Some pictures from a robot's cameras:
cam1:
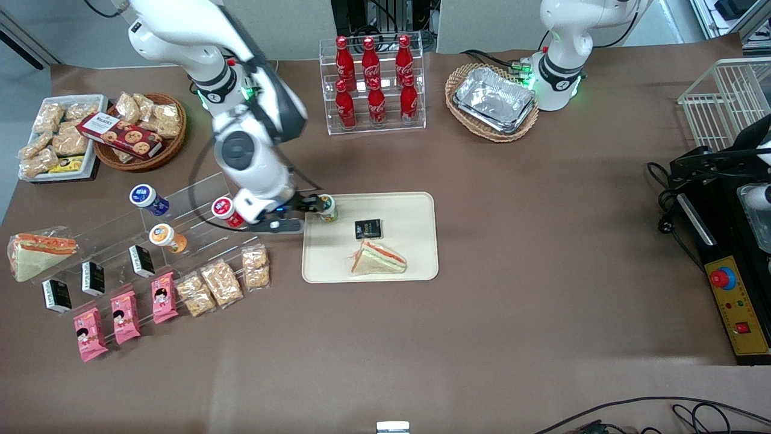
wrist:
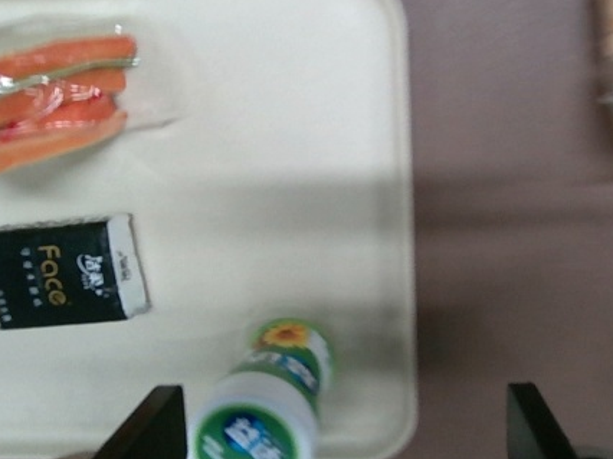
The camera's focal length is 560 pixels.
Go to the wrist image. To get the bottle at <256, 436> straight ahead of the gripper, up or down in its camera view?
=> down
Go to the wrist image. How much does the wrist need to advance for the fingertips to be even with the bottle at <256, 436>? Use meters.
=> 0.066
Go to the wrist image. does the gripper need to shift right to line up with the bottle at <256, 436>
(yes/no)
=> No
